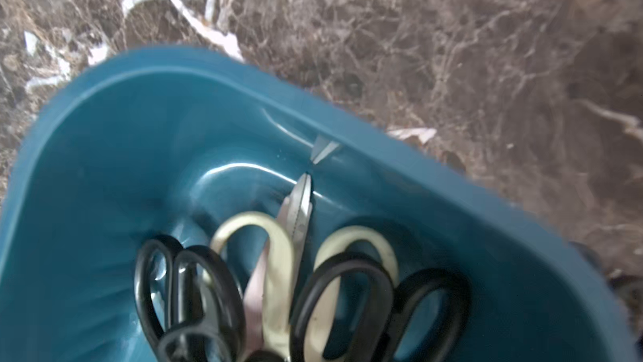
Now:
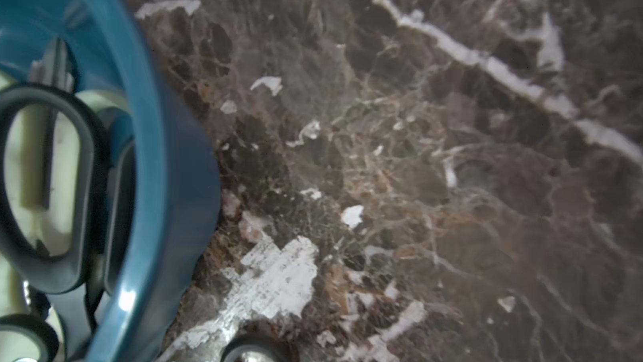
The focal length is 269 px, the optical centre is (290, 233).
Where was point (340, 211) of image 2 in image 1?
hidden
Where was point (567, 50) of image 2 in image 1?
out of view
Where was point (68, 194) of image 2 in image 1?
[330, 324]
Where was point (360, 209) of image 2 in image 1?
hidden
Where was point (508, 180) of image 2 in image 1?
out of view
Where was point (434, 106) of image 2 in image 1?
out of view
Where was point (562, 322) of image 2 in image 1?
out of view
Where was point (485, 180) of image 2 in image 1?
out of view
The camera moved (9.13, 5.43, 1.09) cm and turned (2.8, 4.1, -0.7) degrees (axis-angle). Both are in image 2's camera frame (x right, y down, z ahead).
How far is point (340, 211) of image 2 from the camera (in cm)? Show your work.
In image 1: hidden, so can't triangulate
Depth by eye ≈ 11.2 cm
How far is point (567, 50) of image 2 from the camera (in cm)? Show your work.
In image 1: out of view, so can't triangulate
Depth by eye ≈ 10.1 cm
